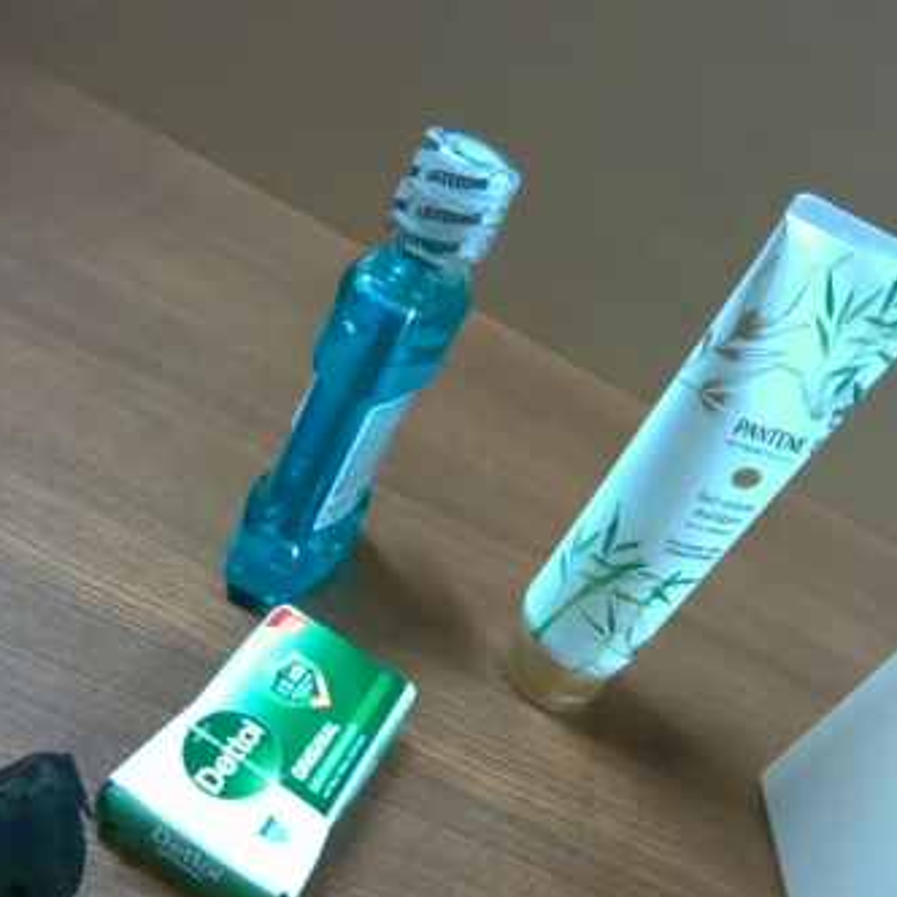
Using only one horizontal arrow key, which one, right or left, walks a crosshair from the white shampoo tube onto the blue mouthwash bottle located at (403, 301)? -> left
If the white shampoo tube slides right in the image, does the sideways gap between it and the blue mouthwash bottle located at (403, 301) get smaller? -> no
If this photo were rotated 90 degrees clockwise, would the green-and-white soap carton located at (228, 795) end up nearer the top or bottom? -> top
